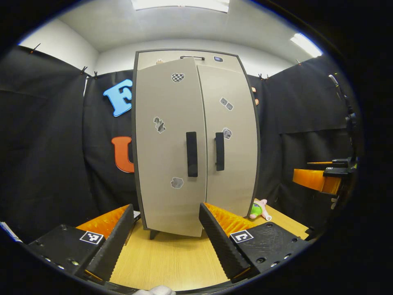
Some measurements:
Prompt: Camera-to-spot at pixel (x=123, y=101) range?
(A) 184.0 centimeters
(B) 41.5 centimeters
(C) 87.3 centimeters
Response: C

Prompt: From the camera, how far is the spot at pixel (x=87, y=98)?
(A) 125.6 centimeters
(B) 47.4 centimeters
(C) 29.1 centimeters
(D) 77.2 centimeters
Response: D

Prompt: What is the range offset of the spot at pixel (x=116, y=201) behind the spot at pixel (x=60, y=143)?
(A) 33.9 centimeters
(B) 23.2 centimeters
Response: A

Prompt: Let me know the depth of the spot at pixel (x=91, y=109).
(A) 38.2 centimeters
(B) 167.1 centimeters
(C) 79.9 centimeters
Response: C

